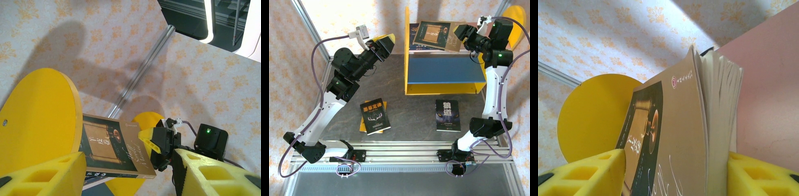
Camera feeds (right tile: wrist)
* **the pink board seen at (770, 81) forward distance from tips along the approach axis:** 2.6 inches
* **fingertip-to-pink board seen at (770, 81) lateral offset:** 3.6 inches to the right
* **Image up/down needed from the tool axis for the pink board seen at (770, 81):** up
